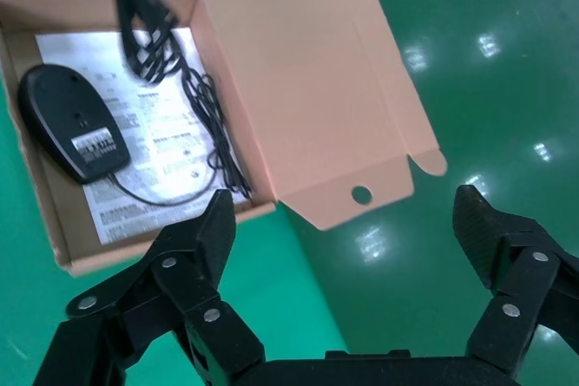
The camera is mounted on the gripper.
If this image were displayed mirrored, would the mouse show up on the left or right half?
[1] right [2] left
Answer: [1] right
To make the lid bump the mouse by a sideways shove, should the shove go leftward or rightward, as the camera sees it?
[1] rightward [2] leftward
Answer: [2] leftward
Trimming the image upward from its lower edge, which of the mouse or the lid is the first to be trimmed off?
[1] the mouse [2] the lid
Answer: [2] the lid
